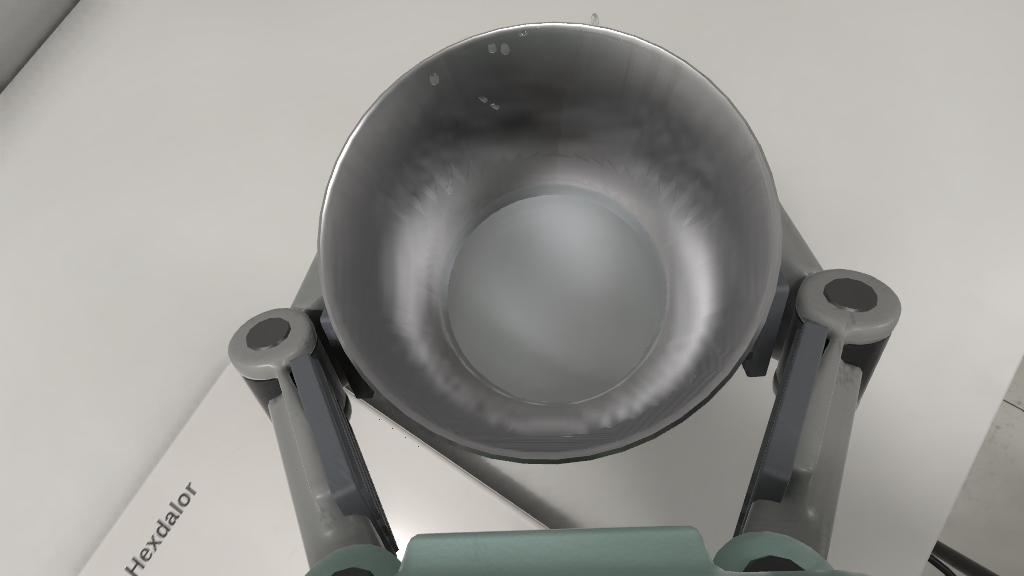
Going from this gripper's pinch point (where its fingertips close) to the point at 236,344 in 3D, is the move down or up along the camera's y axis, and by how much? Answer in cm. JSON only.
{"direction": "down", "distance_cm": 2.2}

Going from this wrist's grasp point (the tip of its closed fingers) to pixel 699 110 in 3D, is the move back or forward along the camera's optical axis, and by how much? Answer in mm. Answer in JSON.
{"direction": "back", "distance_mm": 29}

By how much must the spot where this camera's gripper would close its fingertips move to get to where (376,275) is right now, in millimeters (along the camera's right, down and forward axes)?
(-36, 9, -16)

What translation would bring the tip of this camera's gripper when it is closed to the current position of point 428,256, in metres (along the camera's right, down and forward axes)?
(-0.029, 0.004, 0.008)

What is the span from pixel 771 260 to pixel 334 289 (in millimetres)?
74

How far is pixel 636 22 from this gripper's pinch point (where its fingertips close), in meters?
0.200

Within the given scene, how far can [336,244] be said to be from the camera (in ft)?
0.348

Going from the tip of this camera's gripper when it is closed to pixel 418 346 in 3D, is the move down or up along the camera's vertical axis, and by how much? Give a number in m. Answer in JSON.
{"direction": "down", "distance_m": 0.025}

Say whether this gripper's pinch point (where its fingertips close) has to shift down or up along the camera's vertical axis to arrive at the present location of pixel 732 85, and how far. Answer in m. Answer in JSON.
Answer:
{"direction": "up", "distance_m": 0.085}

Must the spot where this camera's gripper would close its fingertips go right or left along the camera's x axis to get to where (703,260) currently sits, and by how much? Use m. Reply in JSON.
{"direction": "right", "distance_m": 0.033}

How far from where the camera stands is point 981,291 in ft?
0.786

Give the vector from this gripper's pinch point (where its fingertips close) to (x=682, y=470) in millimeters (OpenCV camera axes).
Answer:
(62, 86, 99)

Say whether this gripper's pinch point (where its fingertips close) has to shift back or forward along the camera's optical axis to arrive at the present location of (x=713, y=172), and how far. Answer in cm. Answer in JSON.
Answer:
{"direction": "back", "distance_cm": 2.3}

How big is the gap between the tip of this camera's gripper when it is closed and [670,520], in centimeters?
15.2

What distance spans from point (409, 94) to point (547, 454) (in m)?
0.072

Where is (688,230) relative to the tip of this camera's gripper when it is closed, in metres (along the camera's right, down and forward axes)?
(0.032, -0.001, -0.006)

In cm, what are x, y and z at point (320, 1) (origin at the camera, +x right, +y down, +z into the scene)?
(-10.3, -15.4, 30.9)

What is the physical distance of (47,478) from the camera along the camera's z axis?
26.0cm

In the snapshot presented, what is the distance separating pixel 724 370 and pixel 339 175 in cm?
7.5

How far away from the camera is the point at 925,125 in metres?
0.259
